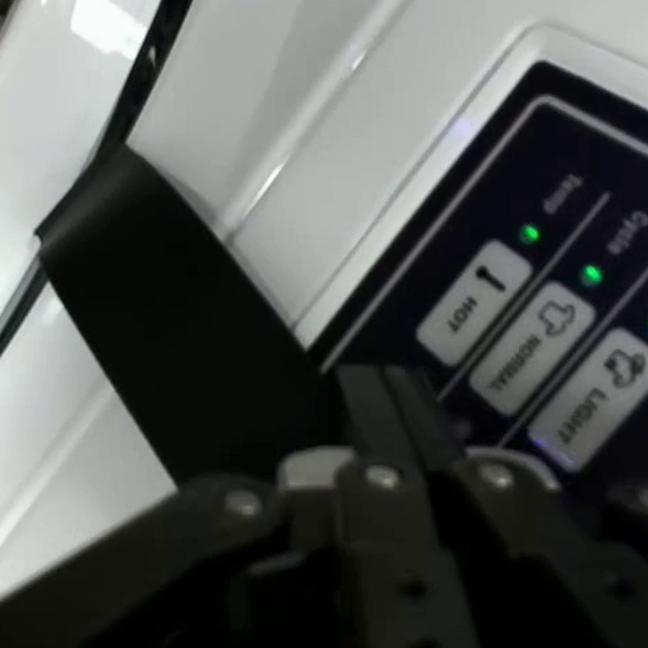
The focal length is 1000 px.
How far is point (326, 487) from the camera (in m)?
0.138
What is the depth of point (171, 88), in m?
0.311
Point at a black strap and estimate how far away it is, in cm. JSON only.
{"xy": [189, 321], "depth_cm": 21.8}
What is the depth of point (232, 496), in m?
0.119
